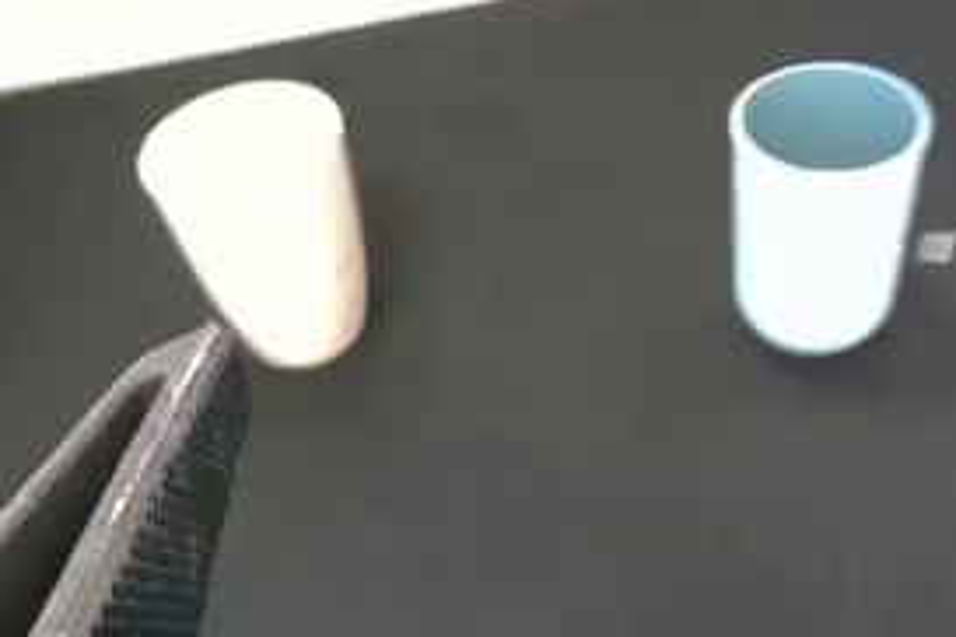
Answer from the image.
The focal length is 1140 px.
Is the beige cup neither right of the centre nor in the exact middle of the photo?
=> yes
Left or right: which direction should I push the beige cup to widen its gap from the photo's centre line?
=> left
